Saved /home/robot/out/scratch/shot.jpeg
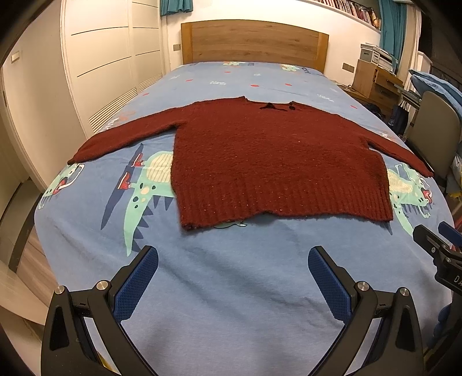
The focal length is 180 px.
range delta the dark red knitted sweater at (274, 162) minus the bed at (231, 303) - 12.4 centimetres
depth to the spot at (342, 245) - 21.0 centimetres
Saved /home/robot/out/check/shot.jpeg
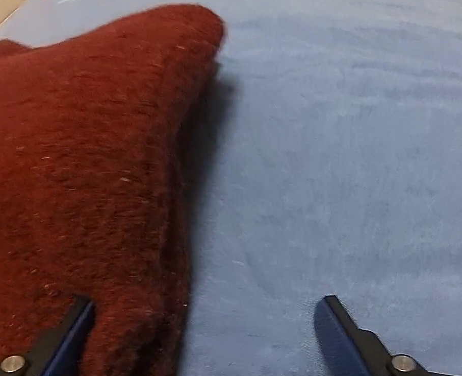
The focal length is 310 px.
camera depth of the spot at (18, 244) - 9.7 centimetres
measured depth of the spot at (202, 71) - 13.9 centimetres
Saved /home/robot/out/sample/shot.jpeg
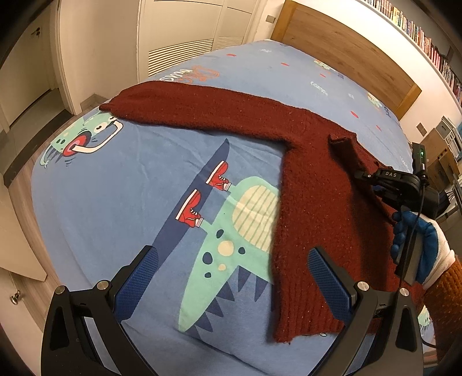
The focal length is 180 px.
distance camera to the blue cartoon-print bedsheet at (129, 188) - 20.7 centimetres
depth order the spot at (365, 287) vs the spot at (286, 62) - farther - the spot at (286, 62)
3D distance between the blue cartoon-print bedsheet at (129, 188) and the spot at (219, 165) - 12.7 centimetres
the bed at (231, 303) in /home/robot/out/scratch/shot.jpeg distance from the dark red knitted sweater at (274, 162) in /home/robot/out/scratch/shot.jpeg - 23.3 centimetres
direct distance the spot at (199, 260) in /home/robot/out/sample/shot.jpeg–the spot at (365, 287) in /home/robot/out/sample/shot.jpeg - 16.0 centimetres
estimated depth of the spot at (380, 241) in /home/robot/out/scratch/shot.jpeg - 20.5 centimetres
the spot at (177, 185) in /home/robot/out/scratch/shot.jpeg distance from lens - 27.8 centimetres
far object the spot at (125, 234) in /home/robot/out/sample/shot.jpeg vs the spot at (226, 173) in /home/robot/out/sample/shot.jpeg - the spot at (226, 173) in /home/robot/out/sample/shot.jpeg
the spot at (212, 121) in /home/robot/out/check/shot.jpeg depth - 16.4 centimetres
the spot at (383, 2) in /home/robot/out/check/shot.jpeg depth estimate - 21.8 centimetres
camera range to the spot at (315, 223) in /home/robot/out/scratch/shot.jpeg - 23.4 centimetres
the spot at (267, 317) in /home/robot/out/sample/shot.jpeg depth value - 16.4 centimetres
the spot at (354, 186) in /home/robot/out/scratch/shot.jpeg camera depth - 26.3 centimetres
